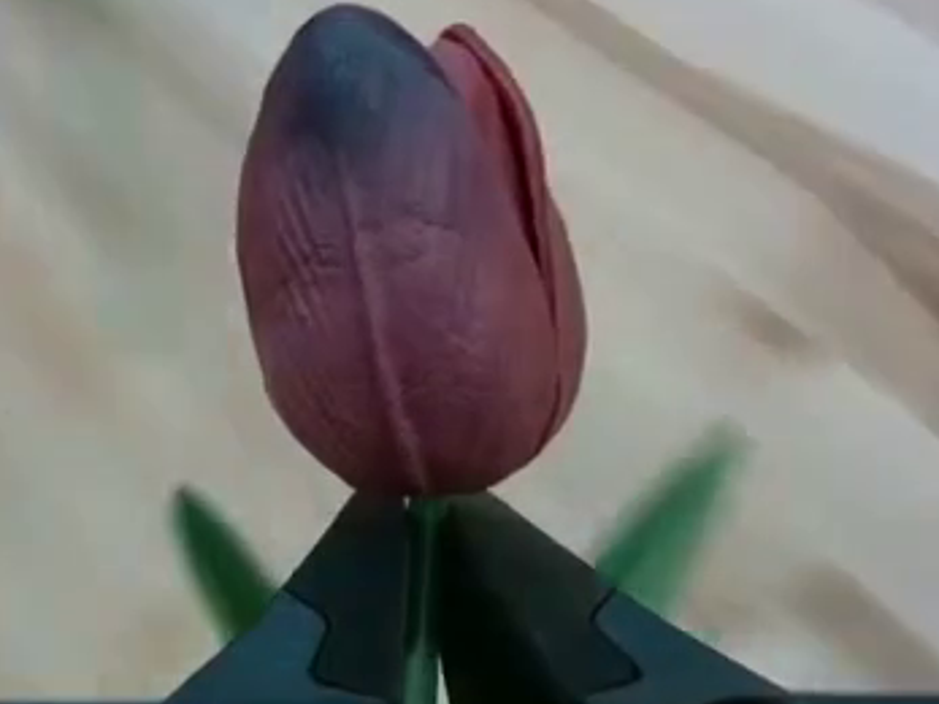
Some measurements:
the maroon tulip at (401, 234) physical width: 3.6cm.
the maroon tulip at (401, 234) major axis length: 5.2cm.
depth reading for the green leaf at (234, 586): 32.8cm.
